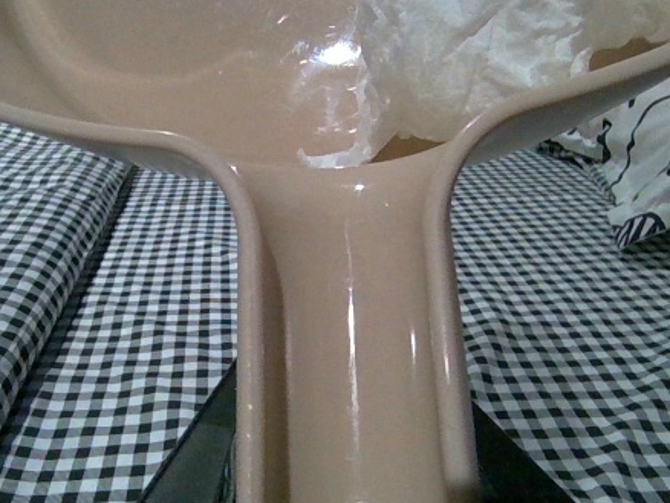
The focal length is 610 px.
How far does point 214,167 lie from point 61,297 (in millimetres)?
539

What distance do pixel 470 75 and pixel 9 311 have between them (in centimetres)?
46.9

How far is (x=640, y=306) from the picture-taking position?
66.1 cm

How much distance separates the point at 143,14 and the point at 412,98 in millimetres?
89

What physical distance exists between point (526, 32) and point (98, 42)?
0.12 metres

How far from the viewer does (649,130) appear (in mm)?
852

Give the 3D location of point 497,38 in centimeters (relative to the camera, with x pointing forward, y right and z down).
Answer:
(12.1, 3.1, -4.1)

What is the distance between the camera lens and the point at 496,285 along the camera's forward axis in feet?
2.26

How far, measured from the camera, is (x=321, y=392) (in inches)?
3.10

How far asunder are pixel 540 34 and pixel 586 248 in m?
0.72

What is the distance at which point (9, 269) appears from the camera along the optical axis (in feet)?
1.72

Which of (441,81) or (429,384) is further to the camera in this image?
(441,81)

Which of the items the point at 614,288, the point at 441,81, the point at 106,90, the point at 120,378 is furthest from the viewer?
the point at 614,288

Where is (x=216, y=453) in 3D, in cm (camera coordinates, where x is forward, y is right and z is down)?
(7.1, -1.4, 2.4)

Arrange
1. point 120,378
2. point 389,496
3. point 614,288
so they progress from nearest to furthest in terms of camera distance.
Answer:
point 389,496 → point 120,378 → point 614,288

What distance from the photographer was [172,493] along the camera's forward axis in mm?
66

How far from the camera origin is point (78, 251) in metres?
0.63

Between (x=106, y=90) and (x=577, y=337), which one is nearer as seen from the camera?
(x=106, y=90)

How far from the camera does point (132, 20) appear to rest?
0.17 meters

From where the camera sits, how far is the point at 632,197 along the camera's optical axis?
0.81 metres

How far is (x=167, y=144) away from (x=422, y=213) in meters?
0.04

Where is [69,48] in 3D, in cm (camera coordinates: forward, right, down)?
(16.9, -7.7, -5.9)

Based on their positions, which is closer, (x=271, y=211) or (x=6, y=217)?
(x=271, y=211)
